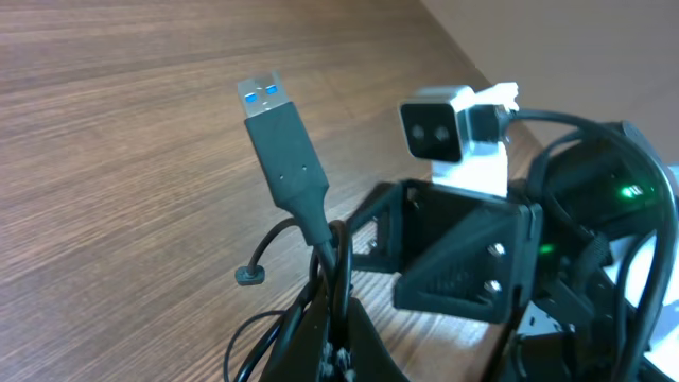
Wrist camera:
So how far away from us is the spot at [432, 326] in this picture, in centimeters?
~40.0cm.
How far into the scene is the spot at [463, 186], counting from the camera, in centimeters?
~21.0cm.
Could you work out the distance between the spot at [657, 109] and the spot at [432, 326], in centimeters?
~63.3cm.
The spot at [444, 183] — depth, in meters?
~0.217m.
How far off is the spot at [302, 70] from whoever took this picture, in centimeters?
~49.6cm.
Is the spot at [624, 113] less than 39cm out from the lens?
Nope.
